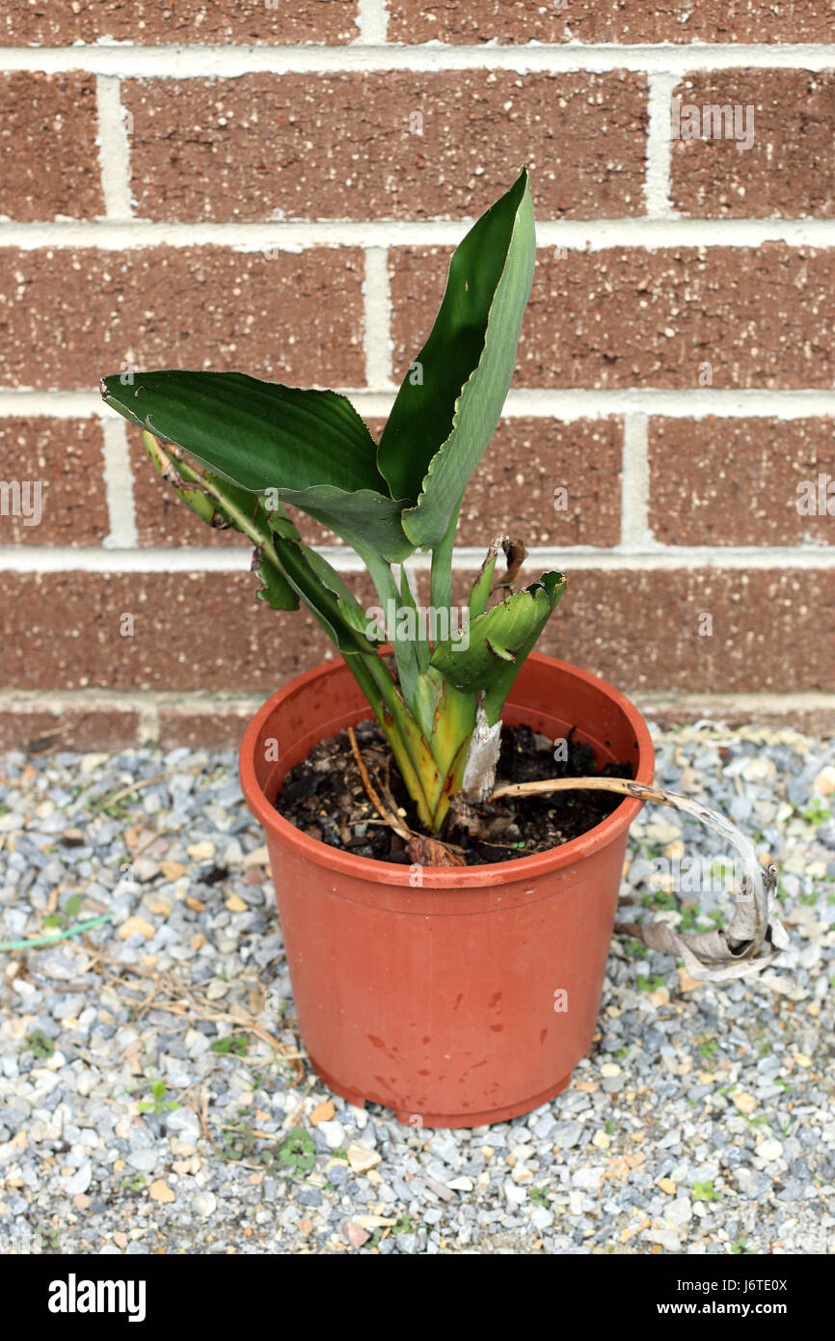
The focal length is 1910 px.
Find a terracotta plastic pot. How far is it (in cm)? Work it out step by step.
Location: (445, 935)
Endpoints: (449, 1124), (525, 661)
Span in pixels = √((525 - 449)² + (1124 - 661)²) = 469 px
Actual span ≈ 18.8 cm
Distance from the camera = focal length · actual span / span in pixels = 1910 · 18.8 / 469 = 76.6 cm
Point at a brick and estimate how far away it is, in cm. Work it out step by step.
Location: (385, 147)
Endpoints: (136, 150), (642, 138)
Span in pixels = √((642 - 136)² + (150 - 138)²) = 506 px
Actual span ≈ 23.2 cm
Distance from the camera = focal length · actual span / span in pixels = 1910 · 23.2 / 506 = 87.6 cm
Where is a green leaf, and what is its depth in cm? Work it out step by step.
Location: (463, 369)
Endpoints: (409, 538), (525, 168)
Span in pixels = √((525 - 409)² + (538 - 168)²) = 388 px
Actual span ≈ 13.9 cm
Distance from the camera = focal length · actual span / span in pixels = 1910 · 13.9 / 388 = 68.4 cm
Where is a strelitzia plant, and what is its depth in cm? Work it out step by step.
Location: (381, 507)
Endpoints: (440, 824), (456, 250)
Span in pixels = √((456 - 440)² + (824 - 250)²) = 574 px
Actual span ≈ 21.1 cm
Distance from the camera = focal length · actual span / span in pixels = 1910 · 21.1 / 574 = 70.2 cm
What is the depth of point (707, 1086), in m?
0.81
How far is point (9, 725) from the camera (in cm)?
101.1
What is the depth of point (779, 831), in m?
0.94
